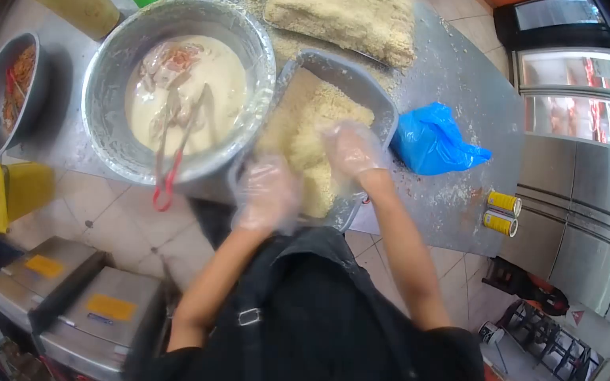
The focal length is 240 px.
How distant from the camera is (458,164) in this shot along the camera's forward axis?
50.2cm

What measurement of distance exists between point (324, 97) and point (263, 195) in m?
0.300

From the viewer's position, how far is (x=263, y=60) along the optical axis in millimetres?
399

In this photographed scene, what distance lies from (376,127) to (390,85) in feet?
0.559

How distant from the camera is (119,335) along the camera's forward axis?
2.153ft

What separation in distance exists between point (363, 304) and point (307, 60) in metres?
0.437

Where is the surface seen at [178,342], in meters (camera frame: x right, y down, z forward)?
(-0.176, 0.210, 0.257)

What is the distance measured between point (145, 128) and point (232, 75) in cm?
23.1

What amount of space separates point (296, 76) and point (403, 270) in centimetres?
43.1

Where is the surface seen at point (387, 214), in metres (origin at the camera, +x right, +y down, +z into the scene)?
(0.125, 0.035, 0.352)

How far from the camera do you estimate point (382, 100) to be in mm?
480

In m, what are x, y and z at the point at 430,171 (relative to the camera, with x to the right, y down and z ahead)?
(0.319, -0.054, 0.562)

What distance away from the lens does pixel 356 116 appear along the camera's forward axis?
53.9 cm

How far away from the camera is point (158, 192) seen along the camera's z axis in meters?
0.339

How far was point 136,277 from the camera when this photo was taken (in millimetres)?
1094

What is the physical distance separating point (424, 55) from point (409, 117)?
10.36 inches

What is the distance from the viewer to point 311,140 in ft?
1.555

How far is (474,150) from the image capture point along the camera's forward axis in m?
0.515
